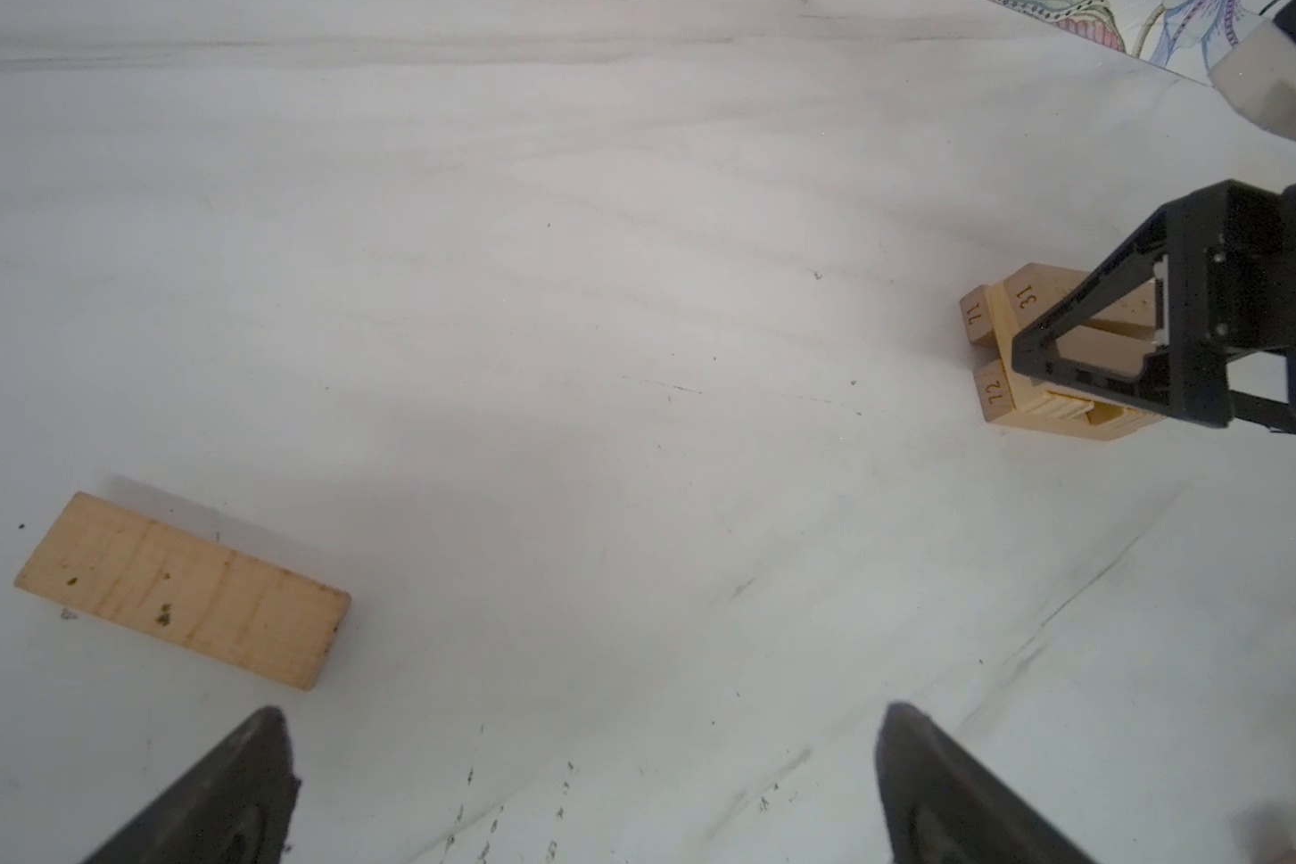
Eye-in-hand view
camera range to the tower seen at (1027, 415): 10.7 inches
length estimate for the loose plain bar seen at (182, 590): 3.0 inches
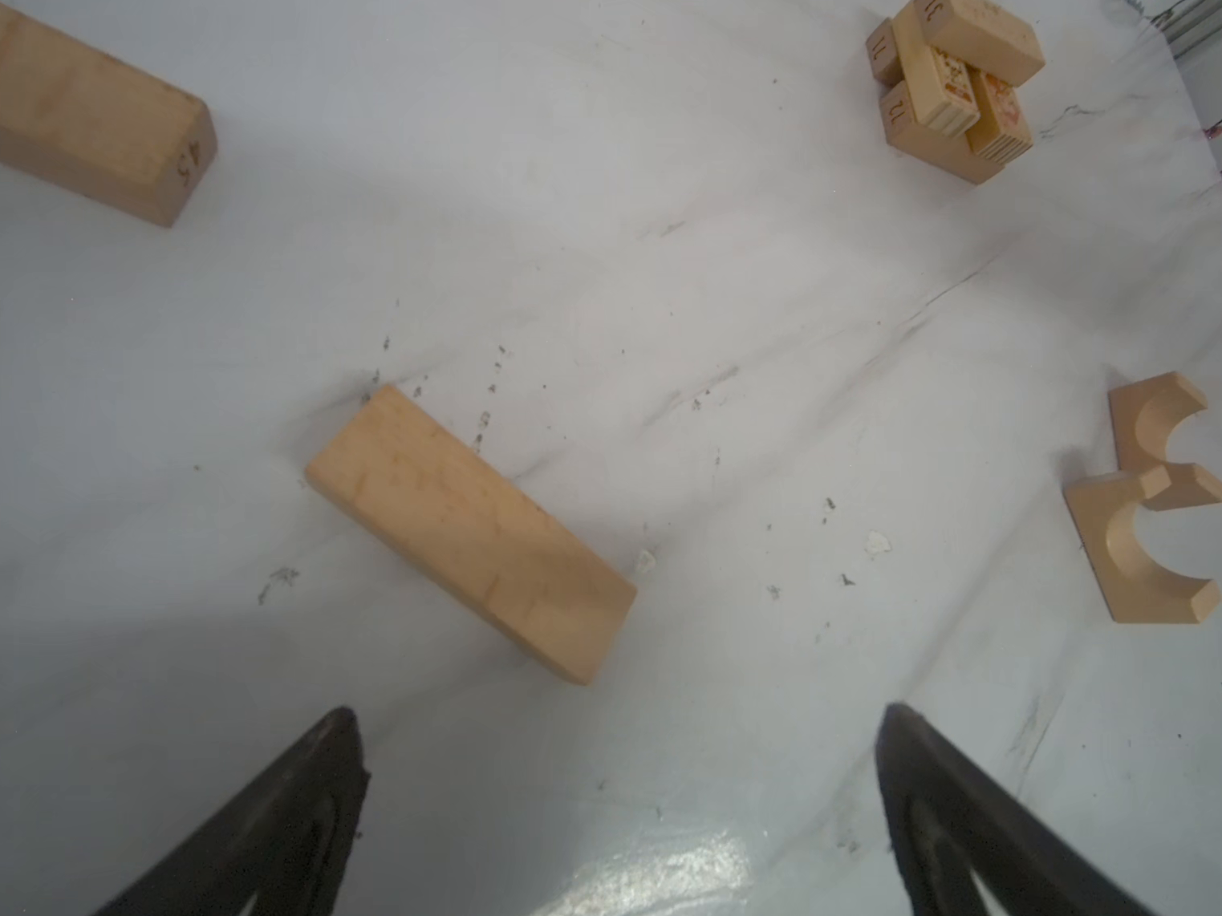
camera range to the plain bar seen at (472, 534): 4.8 inches
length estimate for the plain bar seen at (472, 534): 3.0 inches
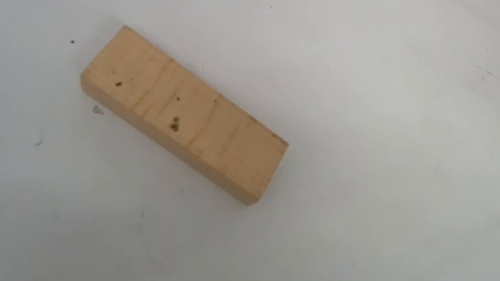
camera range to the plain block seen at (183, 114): 6.3 inches
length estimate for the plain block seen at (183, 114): 3.0 inches
